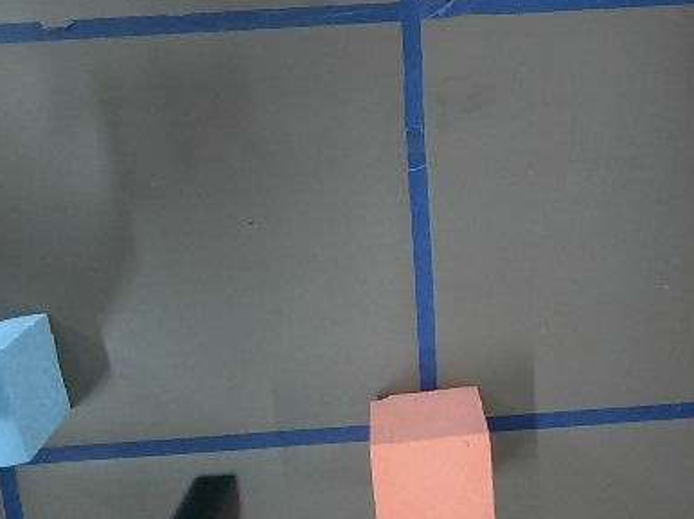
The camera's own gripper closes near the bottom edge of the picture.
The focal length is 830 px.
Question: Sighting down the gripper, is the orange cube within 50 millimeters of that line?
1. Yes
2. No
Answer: 2.

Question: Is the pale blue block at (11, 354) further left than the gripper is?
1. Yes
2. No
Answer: 1.

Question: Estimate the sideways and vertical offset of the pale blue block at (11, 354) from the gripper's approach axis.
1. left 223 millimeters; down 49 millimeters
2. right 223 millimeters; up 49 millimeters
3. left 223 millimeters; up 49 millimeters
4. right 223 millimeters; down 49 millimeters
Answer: 1.

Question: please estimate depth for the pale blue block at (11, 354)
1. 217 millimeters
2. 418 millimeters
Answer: 2.

